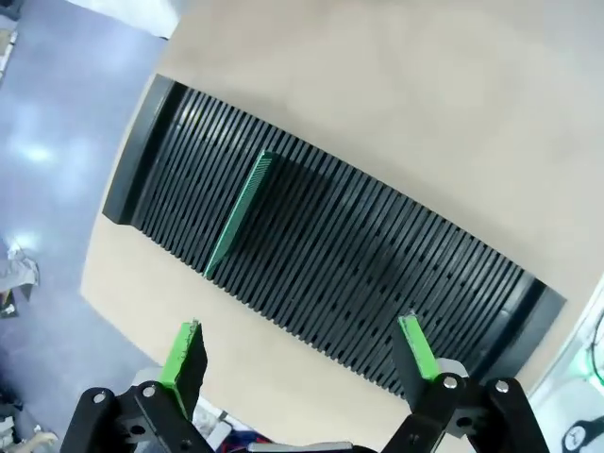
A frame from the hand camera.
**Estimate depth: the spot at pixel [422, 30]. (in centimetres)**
30.3 cm

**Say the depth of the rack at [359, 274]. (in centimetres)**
31.9 cm

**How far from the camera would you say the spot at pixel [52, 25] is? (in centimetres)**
158.2 cm

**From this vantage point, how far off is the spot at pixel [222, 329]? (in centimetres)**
37.8 cm

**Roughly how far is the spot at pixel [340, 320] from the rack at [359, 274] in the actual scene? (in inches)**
2.0 in

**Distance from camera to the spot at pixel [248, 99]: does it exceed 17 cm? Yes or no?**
yes

